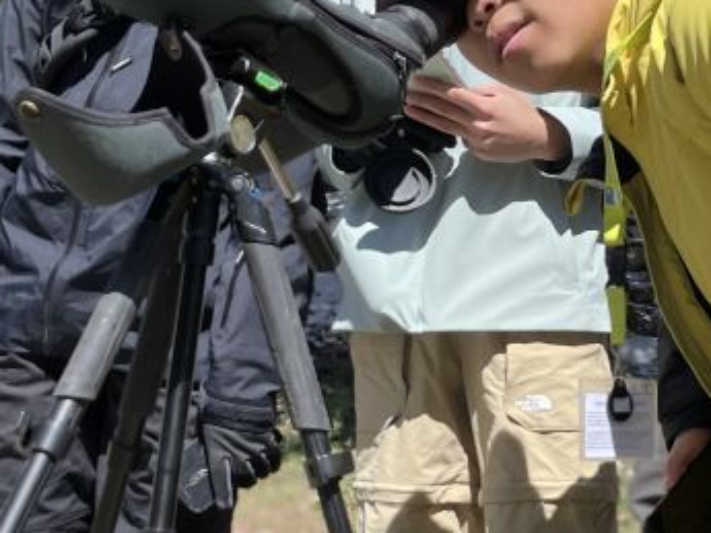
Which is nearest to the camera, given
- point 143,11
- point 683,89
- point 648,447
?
point 683,89

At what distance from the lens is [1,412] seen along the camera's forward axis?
3789mm

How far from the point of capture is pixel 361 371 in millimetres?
3787

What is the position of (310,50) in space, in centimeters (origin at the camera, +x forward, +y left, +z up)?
(279, 6, 28)

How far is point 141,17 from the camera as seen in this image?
275cm

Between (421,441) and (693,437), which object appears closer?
(693,437)

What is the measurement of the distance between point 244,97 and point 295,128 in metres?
0.16

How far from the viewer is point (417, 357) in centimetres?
372

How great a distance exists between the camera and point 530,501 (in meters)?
3.54

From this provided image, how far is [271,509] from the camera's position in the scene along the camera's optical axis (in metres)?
8.28

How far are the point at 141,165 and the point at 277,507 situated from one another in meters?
5.66

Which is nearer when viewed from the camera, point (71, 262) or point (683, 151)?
point (683, 151)

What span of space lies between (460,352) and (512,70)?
48.3 inches

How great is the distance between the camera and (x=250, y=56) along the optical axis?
282 centimetres

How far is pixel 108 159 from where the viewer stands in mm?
2724

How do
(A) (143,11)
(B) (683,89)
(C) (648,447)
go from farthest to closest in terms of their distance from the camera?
(C) (648,447)
(A) (143,11)
(B) (683,89)

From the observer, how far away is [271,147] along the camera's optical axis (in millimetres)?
2974

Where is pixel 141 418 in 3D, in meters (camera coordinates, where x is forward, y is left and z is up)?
(3.10, 0.30, -0.22)

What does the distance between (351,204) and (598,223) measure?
0.43m

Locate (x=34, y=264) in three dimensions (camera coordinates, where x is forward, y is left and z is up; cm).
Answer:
(378, 55, 0)

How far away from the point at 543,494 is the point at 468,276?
1.26 ft

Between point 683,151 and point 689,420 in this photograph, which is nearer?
point 683,151

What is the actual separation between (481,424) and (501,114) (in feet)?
2.16
